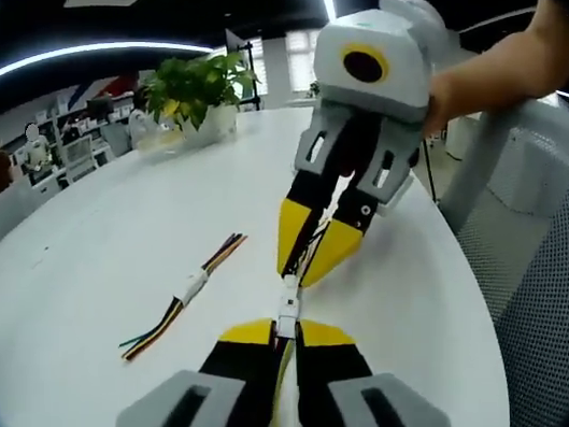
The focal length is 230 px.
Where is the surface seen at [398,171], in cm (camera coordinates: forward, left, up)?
(12.8, -7.1, 2.6)

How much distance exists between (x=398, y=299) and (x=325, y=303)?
0.053 m

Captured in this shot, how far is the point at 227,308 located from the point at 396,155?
0.156m

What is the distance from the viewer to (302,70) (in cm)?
422.0

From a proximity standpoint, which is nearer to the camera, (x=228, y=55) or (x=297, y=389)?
(x=297, y=389)

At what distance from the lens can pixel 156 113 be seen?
24.27 inches

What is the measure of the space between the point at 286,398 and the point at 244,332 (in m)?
0.051

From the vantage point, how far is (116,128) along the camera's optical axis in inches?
70.57

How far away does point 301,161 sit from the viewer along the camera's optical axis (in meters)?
0.149

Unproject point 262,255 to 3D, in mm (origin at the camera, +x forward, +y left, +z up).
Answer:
(199, 19, -37)

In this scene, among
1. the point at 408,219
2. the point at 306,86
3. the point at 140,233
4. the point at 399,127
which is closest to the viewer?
the point at 399,127

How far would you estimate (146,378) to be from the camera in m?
0.097

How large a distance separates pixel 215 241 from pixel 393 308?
0.175 m

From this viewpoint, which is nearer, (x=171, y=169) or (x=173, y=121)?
(x=171, y=169)

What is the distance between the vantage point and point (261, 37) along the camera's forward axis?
3891 millimetres

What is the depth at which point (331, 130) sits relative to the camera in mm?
148

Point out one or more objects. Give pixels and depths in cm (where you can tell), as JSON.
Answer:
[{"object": "white table", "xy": [87, 259]}, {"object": "potted plant", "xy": [197, 93], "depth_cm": 55.9}, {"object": "mesh chair", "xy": [562, 259]}, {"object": "small white JST connector", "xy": [288, 309], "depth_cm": 13.2}]

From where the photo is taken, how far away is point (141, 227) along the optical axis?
266mm
